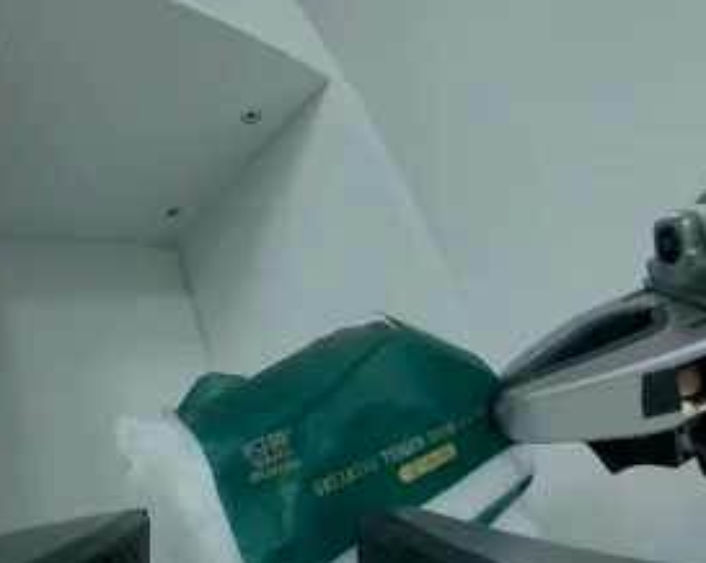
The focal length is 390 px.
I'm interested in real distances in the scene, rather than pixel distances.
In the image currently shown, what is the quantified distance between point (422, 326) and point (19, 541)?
0.227 metres

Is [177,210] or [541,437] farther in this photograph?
[177,210]

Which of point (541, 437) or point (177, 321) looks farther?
point (177, 321)

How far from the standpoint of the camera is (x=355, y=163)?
274mm

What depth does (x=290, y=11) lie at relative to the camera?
0.327 m

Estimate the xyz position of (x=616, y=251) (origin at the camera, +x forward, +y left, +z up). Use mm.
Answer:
(460, -325, 41)

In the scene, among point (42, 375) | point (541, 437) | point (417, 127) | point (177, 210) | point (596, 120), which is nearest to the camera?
point (541, 437)

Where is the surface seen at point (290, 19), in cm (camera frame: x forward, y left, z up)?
(32.0, 4.6, 23.7)

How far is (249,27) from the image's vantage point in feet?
0.707

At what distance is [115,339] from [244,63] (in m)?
0.250

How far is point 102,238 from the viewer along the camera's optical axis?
32.5cm

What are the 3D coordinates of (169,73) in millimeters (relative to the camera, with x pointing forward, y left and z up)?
(210, 106, 132)

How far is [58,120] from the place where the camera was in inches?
7.62

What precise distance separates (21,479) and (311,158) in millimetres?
328

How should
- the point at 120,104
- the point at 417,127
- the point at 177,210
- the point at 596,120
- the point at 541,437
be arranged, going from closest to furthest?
the point at 541,437, the point at 120,104, the point at 177,210, the point at 596,120, the point at 417,127

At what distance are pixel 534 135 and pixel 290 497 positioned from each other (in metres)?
0.551

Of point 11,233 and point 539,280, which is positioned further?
point 539,280

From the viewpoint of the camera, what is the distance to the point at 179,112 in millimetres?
243

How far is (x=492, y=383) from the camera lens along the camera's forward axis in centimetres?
17.8

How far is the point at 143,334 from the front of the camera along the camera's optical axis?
0.325m

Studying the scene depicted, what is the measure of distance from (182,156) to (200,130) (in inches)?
1.17

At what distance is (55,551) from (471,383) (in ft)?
0.534

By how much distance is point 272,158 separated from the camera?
12.40 inches
